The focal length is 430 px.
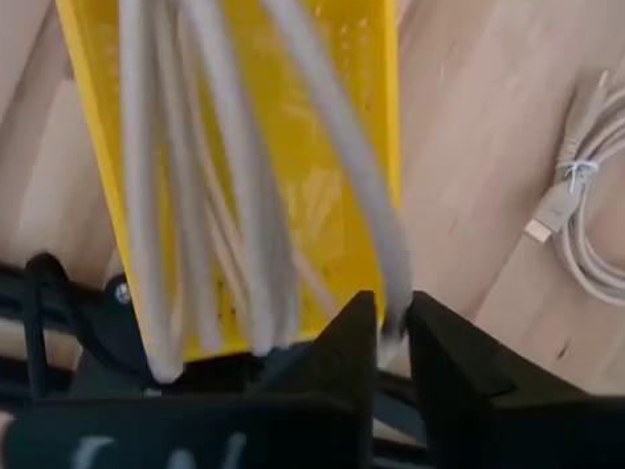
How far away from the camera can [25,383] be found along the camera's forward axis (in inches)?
9.40

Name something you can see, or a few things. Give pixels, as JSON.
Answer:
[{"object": "beige cable", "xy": [260, 168]}]

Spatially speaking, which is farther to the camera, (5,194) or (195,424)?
(5,194)

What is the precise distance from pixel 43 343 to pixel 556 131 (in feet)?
1.031

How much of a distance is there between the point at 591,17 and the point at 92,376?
34.1 cm

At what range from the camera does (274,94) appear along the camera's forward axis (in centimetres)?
22.3

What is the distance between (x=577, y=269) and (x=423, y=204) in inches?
4.82

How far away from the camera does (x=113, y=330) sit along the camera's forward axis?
22.7 centimetres

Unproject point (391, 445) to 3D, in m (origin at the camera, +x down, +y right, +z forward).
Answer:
(0.149, 0.056, 0.296)

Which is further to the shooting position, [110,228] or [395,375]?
[395,375]

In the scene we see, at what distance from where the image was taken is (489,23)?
0.757ft

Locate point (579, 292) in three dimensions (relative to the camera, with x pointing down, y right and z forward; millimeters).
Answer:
(43, 198, 298)

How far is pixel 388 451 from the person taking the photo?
29.4cm

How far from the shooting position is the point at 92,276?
24.5 centimetres

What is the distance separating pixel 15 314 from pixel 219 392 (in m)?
0.110

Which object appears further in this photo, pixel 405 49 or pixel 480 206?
pixel 480 206

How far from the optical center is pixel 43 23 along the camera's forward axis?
0.677 ft

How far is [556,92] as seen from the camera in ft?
0.814
